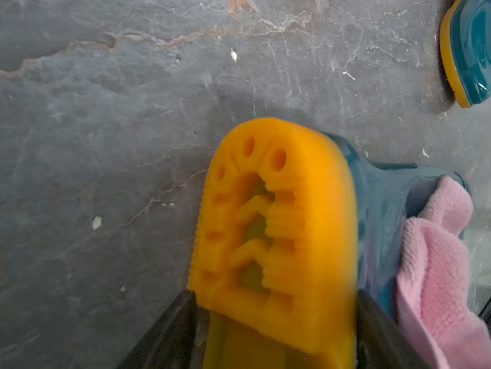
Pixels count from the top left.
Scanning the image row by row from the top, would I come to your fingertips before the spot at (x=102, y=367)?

yes

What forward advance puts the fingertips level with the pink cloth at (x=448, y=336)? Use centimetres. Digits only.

2.8

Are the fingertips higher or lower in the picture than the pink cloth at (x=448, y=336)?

higher

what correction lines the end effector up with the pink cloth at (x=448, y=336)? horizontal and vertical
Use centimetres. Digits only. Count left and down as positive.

[-10.1, +7.1]

